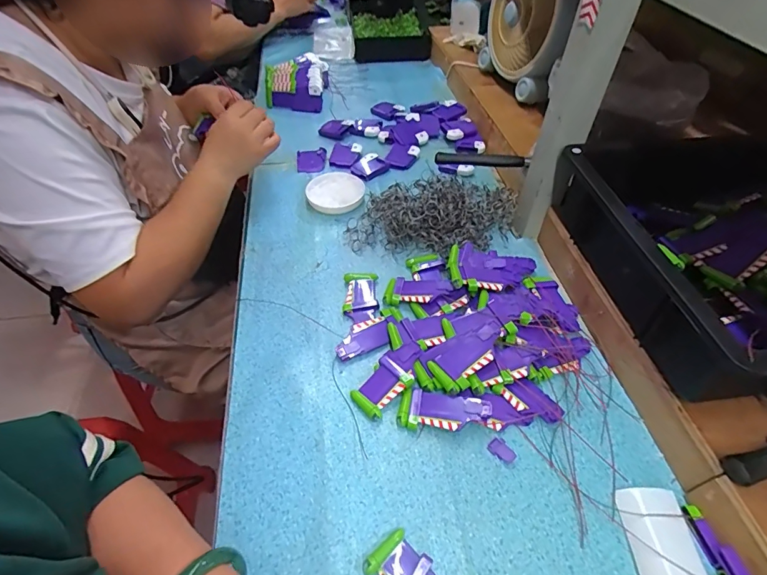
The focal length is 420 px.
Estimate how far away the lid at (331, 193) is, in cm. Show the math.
Opposite edges: (304, 192), (365, 192)
Physical span ≈ 9.7 cm
Span in the image = 365 - 304 = 61 px
Depth = focal length · physical span / span in the image = 420 · 9.7 / 61 = 66.8 cm
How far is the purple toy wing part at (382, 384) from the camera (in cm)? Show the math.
Opposite edges: (418, 345), (360, 409)
Physical span ≈ 9.2 cm
Span in the image = √((418 - 360)² + (409 - 345)²) = 86 px
Depth = focal length · physical span / span in the image = 420 · 9.2 / 86 = 44.9 cm
